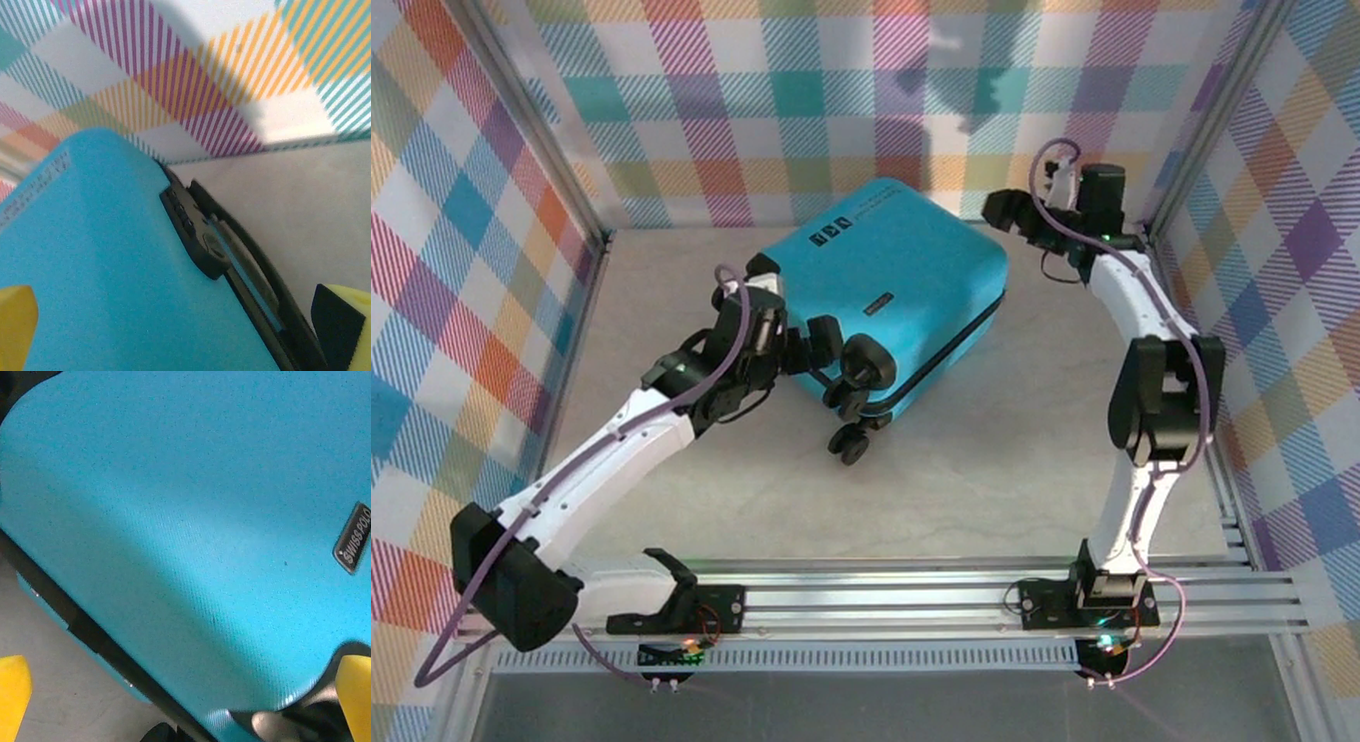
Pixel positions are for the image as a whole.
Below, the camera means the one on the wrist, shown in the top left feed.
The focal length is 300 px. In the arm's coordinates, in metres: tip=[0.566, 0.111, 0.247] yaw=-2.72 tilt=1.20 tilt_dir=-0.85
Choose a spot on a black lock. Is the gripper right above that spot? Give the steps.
Black lock: at (192, 229)
Going straight down, the gripper lands at: (318, 356)
Offset right in the image ≈ -0.031 m
Offset up in the image ≈ 0.062 m
Image right, in the arm's axes = (cos(yaw), sin(yaw)) = (cos(-2.72), sin(-2.72)) = (-0.912, -0.409)
Image up, in the arm's axes = (-sin(yaw), cos(yaw)) = (0.409, -0.912)
Move = offset right * image right + offset up * image up = -0.031 * (-0.912, -0.409) + 0.062 * (0.409, -0.912) = (0.054, -0.044) m
New position = tip + move = (0.566, 0.111) + (0.054, -0.044) = (0.620, 0.067) m
Length of the move = sqrt(0.054^2 + (-0.044)^2) = 0.070 m
Lined up (within 0.02 m)? 0.070 >= 0.02, so no
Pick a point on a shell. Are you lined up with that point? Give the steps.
Shell: at (81, 270)
Going straight down, the gripper lands at: (318, 356)
Offset right in the image ≈ -0.078 m
Offset up in the image ≈ 0.035 m
Image right, in the arm's axes = (cos(yaw), sin(yaw)) = (cos(-2.72), sin(-2.72)) = (-0.912, -0.409)
Image up, in the arm's axes = (-sin(yaw), cos(yaw)) = (0.409, -0.912)
Move = offset right * image right + offset up * image up = -0.078 * (-0.912, -0.409) + 0.035 * (0.409, -0.912) = (0.085, 0.000) m
New position = tip + move = (0.566, 0.111) + (0.085, 0.000) = (0.651, 0.111) m
Length of the move = sqrt(0.085^2 + 0.000^2) = 0.085 m
Lined up (within 0.02 m)? 0.085 >= 0.02, so no
